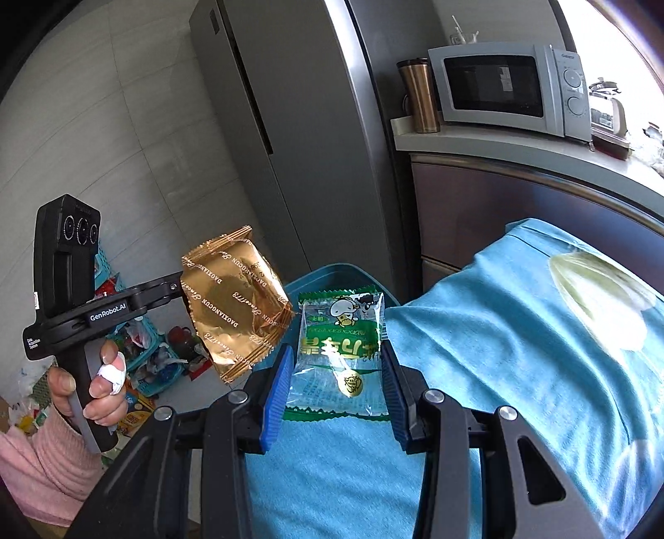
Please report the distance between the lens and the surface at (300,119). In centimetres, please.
63.4
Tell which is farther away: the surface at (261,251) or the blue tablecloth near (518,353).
surface at (261,251)
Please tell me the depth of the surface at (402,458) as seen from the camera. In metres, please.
0.131
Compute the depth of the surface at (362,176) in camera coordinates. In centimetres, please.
61.7
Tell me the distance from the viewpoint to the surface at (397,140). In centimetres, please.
55.3
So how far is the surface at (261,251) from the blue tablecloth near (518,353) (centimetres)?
149.6
